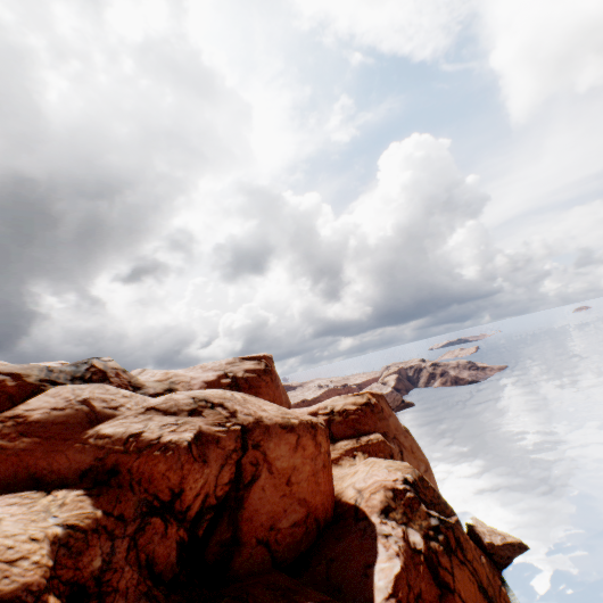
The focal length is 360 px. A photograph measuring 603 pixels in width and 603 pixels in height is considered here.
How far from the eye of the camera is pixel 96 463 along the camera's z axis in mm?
20901

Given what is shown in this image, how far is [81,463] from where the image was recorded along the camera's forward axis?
2078 cm

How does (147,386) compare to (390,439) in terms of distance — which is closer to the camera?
(147,386)

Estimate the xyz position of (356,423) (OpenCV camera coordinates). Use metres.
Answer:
(7.23, 15.99, 45.95)

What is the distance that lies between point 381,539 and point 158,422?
16.3 meters

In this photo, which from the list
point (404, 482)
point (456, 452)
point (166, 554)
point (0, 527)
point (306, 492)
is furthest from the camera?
point (456, 452)

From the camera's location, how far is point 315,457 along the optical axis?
28142 millimetres

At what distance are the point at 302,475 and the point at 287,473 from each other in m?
1.32

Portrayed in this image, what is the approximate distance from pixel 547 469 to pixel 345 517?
45.5m

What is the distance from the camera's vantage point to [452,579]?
2229 centimetres

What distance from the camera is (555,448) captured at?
197ft

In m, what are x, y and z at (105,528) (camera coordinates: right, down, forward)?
(-9.39, 11.11, 18.14)

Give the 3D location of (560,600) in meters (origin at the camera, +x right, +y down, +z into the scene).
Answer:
(23.42, 27.18, 30.91)

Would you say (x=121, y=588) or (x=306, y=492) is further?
(x=306, y=492)

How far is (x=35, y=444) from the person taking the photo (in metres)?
21.2

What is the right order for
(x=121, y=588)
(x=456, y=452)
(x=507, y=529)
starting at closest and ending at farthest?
(x=121, y=588), (x=507, y=529), (x=456, y=452)

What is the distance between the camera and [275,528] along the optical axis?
2454 centimetres

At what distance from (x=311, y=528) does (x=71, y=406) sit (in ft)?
59.3

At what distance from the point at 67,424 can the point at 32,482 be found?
136 inches

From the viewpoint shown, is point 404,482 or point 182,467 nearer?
point 182,467

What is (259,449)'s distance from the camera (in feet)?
84.2

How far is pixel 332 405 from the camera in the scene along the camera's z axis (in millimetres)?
48957

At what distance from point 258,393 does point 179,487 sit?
14384 millimetres
